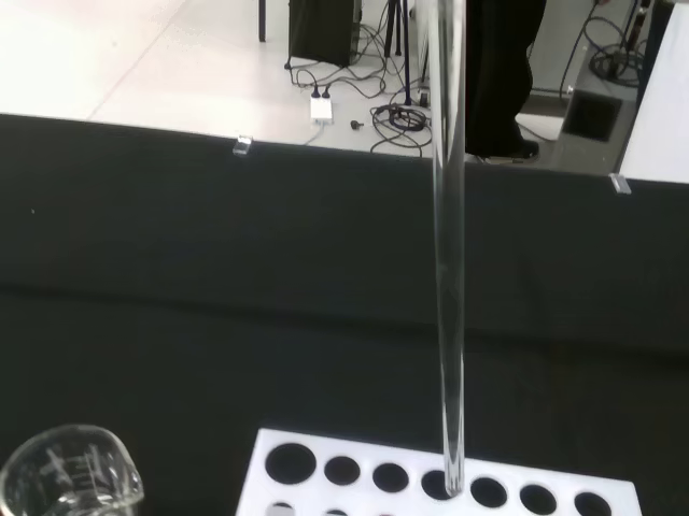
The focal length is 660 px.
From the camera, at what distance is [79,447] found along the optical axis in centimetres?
39.3

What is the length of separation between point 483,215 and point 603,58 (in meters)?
1.733

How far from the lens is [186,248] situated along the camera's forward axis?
68.2 centimetres

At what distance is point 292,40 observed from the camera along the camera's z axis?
2.986m

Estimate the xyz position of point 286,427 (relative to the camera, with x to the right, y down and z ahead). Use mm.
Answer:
(-47, 132, 514)

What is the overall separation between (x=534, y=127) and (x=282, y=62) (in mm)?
1170

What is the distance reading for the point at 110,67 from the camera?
2801 millimetres

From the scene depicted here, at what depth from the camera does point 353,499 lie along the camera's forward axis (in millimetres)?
371

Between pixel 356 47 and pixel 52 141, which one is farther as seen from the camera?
pixel 356 47

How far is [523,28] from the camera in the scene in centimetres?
194.8

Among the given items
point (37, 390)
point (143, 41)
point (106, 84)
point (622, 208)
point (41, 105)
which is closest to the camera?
point (37, 390)

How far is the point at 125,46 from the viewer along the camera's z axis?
2996mm

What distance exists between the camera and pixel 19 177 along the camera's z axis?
0.763 m

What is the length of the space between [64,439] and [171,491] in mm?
106

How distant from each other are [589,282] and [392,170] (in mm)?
286

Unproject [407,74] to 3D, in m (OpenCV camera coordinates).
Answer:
(0.248, -0.766, 2.742)

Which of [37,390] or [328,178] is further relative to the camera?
[328,178]

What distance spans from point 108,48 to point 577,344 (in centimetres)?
285.3

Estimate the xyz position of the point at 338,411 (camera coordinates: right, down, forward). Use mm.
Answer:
(-7, 124, 531)

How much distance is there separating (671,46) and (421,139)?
1.225 meters

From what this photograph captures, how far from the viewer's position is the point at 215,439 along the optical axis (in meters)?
0.501

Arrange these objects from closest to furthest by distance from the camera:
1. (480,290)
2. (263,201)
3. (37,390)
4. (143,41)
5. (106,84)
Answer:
(37,390), (480,290), (263,201), (106,84), (143,41)

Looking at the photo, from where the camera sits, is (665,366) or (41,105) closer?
(665,366)
